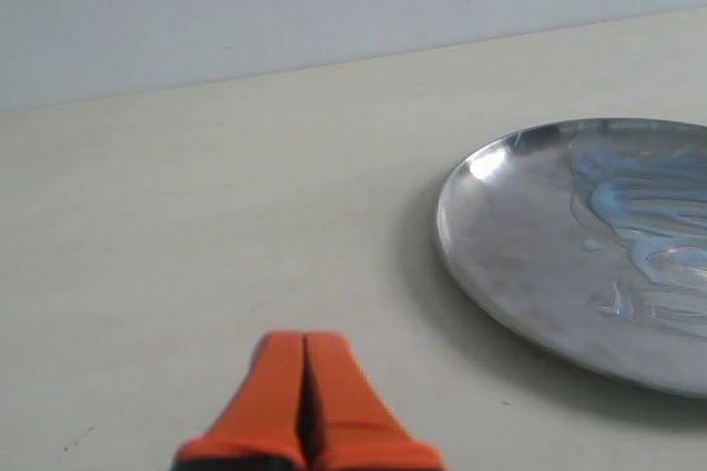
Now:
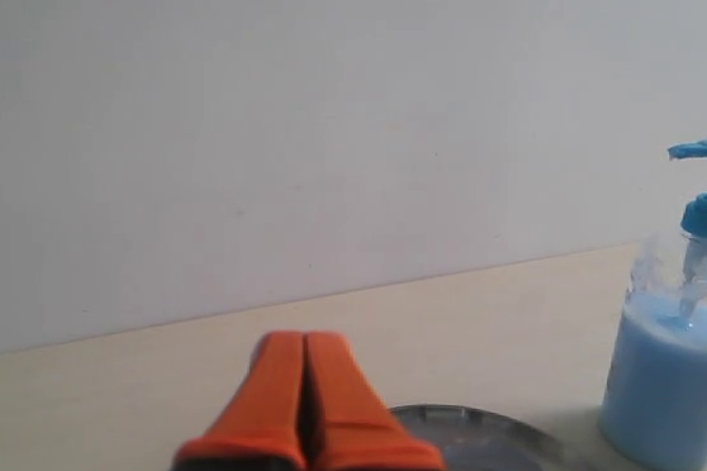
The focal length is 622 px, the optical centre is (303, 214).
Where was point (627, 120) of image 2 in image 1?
out of view
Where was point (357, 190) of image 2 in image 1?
out of view
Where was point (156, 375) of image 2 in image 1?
[302, 104]
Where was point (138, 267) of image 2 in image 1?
out of view
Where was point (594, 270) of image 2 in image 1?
out of view
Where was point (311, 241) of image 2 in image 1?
out of view
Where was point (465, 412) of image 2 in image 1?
[656, 124]
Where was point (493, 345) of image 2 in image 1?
[693, 74]
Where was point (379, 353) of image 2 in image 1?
[549, 84]
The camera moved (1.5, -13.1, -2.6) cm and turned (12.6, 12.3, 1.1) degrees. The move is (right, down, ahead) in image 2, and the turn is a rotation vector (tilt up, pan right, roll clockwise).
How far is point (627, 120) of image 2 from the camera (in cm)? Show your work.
Match in image 1: out of view, so can't triangulate
Estimated depth ≈ 76.5 cm
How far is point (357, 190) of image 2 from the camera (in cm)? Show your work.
Match in image 1: out of view, so can't triangulate
Estimated depth ≈ 69.7 cm
